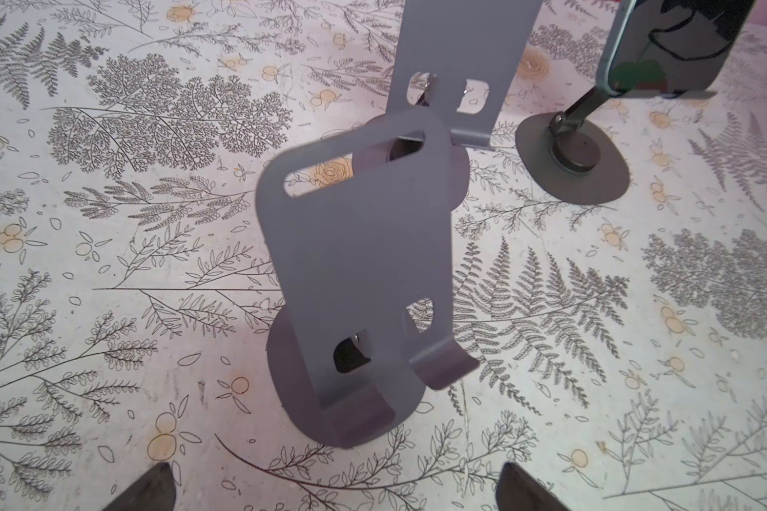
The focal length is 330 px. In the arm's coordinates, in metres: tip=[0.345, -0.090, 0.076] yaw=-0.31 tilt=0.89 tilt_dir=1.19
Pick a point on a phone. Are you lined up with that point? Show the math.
Phone: pixel (678, 25)
Spot straight below the gripper: (323, 471)
Gap right in the image: about 0.174 m
Gap up in the image: about 0.192 m
Image right, in the arm's axes = (cos(yaw), sin(yaw)) = (cos(-0.31), sin(-0.31)) = (0.952, -0.305)
Image up, in the arm's axes = (-sin(yaw), cos(yaw)) = (0.305, 0.952)
Move = gap right * image right + gap up * image up = 0.174 * (0.952, -0.305) + 0.192 * (0.305, 0.952) = (0.224, 0.130) m
Target = tip + move = (0.345, -0.090) + (0.224, 0.130) = (0.569, 0.040) m
Distance to move = sqrt(0.224^2 + 0.130^2) = 0.259 m
Lined up (within 0.02 m)? 0.259 >= 0.02, so no
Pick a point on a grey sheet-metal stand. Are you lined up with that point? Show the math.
Grey sheet-metal stand: pixel (464, 41)
Spot straight below the gripper: (323, 471)
Gap right in the image: about 0.058 m
Gap up in the image: about 0.169 m
Image right, in the arm's axes = (cos(yaw), sin(yaw)) = (cos(-0.31), sin(-0.31)) = (0.952, -0.305)
Image up, in the arm's axes = (-sin(yaw), cos(yaw)) = (0.305, 0.952)
Move = gap right * image right + gap up * image up = 0.058 * (0.952, -0.305) + 0.169 * (0.305, 0.952) = (0.107, 0.143) m
Target = tip + move = (0.345, -0.090) + (0.107, 0.143) = (0.452, 0.053) m
Distance to move = sqrt(0.107^2 + 0.143^2) = 0.179 m
Lined up (within 0.02 m)? 0.179 >= 0.02, so no
